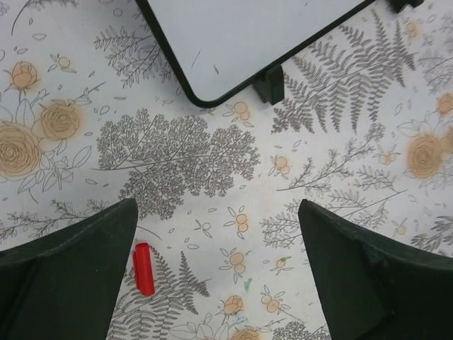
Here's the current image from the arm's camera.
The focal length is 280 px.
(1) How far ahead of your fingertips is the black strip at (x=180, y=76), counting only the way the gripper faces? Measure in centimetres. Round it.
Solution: About 8 centimeters
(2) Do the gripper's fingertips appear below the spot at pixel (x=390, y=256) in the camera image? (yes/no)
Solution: No
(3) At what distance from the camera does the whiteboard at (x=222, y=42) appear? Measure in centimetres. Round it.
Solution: About 18 centimeters
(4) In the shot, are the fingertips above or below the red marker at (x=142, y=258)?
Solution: Above
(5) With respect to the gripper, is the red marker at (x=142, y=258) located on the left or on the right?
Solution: Left
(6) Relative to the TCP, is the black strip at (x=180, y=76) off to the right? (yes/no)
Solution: No
